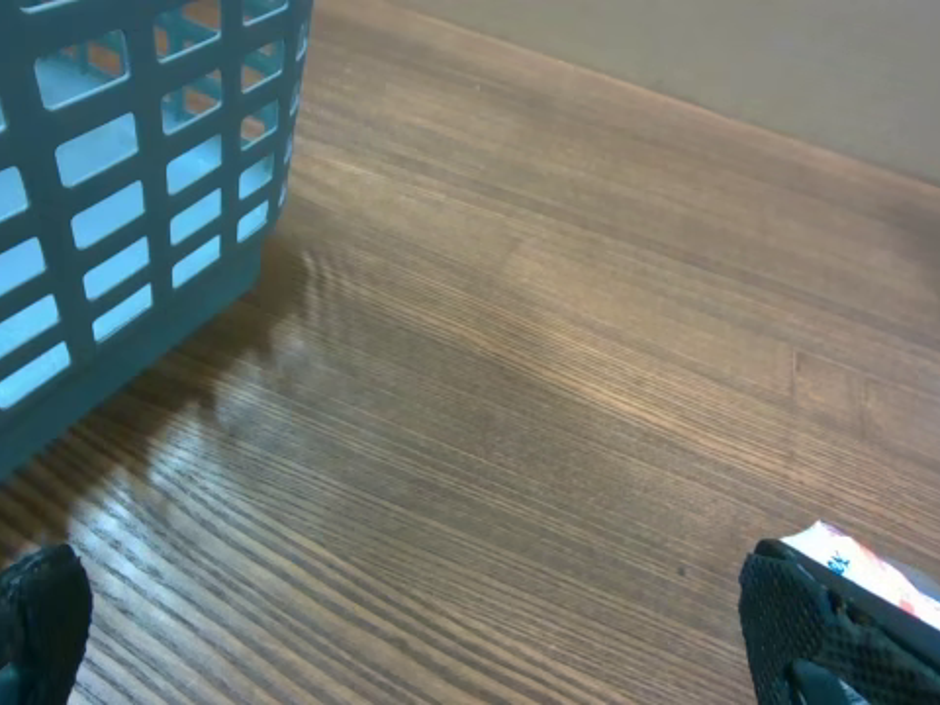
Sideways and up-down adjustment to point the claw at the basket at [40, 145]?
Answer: 91mm to the left, then 50mm up
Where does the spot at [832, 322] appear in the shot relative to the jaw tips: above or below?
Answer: Above
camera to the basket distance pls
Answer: Approx. 153mm
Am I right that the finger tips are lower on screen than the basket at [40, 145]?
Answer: Yes
